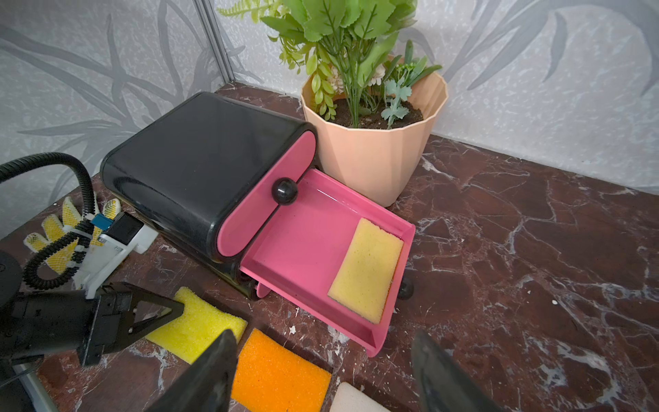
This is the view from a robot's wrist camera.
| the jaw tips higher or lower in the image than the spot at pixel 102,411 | higher |
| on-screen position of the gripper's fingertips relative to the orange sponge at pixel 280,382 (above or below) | above |
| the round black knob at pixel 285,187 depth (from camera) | 25.7 centimeters |
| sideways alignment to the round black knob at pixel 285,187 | left 4.3 centimeters |
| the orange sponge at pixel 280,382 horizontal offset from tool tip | left 5.0 centimeters |
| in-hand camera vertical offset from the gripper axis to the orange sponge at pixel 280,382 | down 20.5 centimeters |
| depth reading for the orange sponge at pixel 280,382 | 27.3 centimeters |
